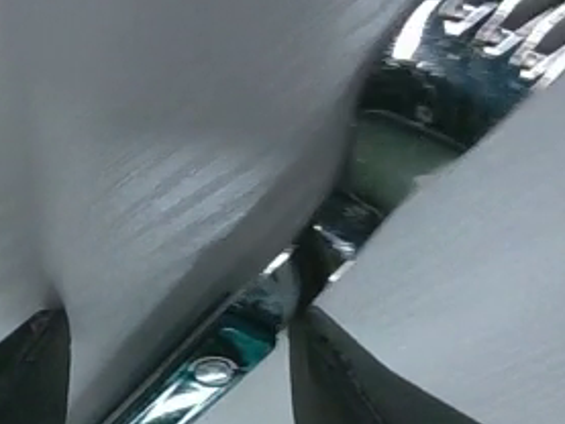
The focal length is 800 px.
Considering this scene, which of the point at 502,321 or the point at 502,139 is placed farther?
the point at 502,321

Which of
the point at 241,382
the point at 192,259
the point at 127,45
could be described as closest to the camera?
the point at 127,45

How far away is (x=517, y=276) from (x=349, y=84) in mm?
52

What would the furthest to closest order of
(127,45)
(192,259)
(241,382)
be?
(241,382), (192,259), (127,45)

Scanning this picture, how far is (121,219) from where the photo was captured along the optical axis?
0.429 ft

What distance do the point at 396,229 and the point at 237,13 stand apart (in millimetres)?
48

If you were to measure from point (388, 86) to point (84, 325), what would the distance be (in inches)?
2.76

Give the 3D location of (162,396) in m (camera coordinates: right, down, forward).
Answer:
(-0.023, 0.036, 0.152)

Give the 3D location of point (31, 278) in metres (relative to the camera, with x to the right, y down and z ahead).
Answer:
(-0.045, 0.012, 0.137)

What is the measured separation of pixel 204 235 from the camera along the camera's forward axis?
0.135m

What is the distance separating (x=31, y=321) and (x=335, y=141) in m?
0.059

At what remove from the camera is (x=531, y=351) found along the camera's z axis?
0.161 m

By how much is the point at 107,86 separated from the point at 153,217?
1.00 inches

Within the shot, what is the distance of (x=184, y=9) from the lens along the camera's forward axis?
4.29 inches

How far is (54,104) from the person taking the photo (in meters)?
0.116

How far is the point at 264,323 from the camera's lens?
5.68 inches

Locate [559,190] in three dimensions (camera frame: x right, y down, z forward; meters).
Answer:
(0.044, -0.003, 0.136)

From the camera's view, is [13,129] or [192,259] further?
[192,259]

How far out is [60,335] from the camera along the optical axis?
133 millimetres

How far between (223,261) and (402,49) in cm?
4.7

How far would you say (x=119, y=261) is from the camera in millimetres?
137

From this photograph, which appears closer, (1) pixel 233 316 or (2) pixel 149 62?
(2) pixel 149 62

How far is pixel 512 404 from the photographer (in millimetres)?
172
